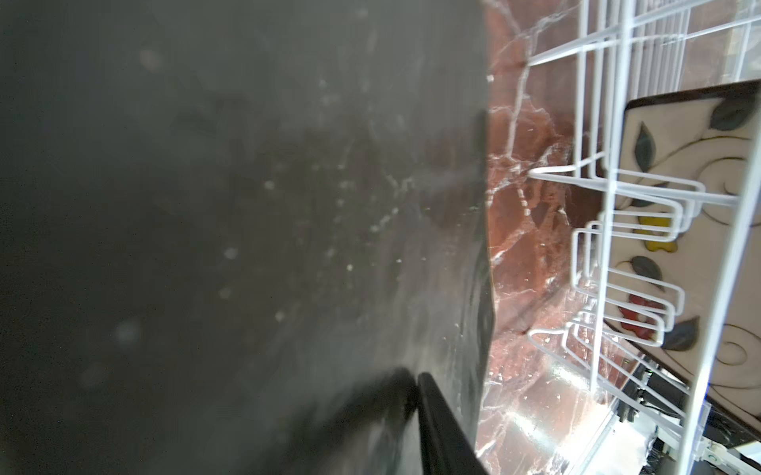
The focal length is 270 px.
From the fingertips, the distance to the dish rack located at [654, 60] comes to 44.9 cm.
